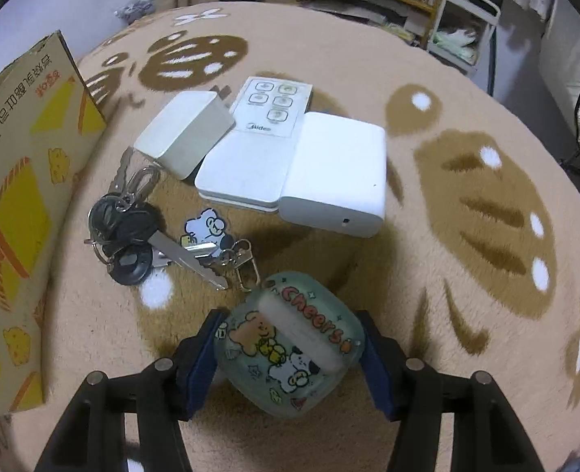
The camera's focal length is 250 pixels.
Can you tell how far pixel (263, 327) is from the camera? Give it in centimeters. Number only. 9.1
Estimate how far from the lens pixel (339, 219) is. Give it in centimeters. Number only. 12.2
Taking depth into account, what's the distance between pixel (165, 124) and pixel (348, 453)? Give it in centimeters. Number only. 19.9
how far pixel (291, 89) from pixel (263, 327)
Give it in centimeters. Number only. 15.2
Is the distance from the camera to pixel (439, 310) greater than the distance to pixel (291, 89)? No
